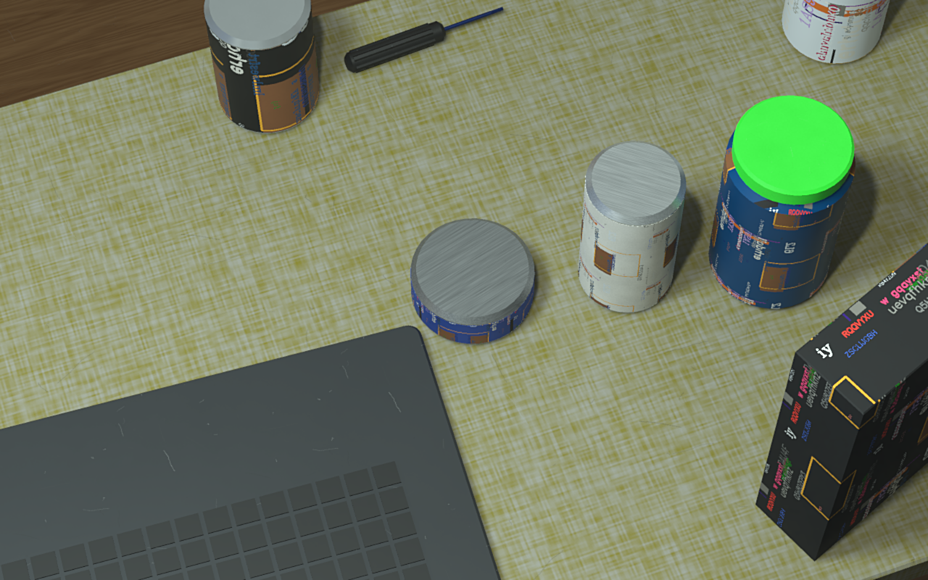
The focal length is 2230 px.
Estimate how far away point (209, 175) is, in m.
1.60
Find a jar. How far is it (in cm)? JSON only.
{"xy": [781, 201], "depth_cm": 143.0}
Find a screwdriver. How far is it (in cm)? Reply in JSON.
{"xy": [402, 44], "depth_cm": 164.3}
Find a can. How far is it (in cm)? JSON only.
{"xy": [472, 280], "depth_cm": 151.8}
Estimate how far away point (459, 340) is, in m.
1.53
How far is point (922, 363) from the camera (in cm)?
128.6
